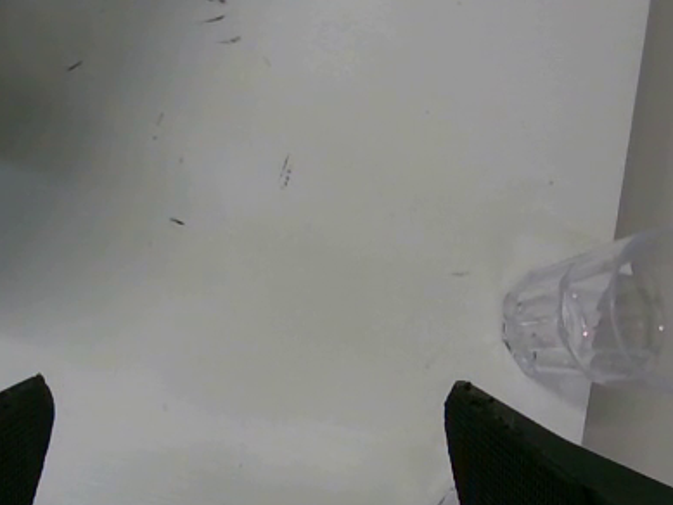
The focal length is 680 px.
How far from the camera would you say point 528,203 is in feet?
1.417

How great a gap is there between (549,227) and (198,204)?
8.80 inches

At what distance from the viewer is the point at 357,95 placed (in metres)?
0.389

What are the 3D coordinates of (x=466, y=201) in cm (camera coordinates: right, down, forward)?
(7.5, -2.9, 41.1)

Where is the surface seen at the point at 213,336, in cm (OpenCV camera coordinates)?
(-6.0, 4.1, 32.8)

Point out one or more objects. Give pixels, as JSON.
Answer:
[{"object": "glass cups", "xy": [613, 315]}]

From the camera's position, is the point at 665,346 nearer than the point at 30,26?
No

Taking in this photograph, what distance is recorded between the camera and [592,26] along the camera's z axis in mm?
483

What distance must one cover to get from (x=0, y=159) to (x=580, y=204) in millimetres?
342

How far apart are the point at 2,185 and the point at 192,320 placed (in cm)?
10.6

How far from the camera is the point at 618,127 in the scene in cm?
47.7

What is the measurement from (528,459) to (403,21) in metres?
0.353

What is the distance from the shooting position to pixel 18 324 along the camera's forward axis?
0.288 m

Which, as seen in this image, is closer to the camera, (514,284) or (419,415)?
(419,415)

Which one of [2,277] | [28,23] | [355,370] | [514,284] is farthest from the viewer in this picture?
[514,284]

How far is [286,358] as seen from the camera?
0.343 m

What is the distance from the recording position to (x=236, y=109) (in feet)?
1.161

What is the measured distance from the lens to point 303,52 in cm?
37.8
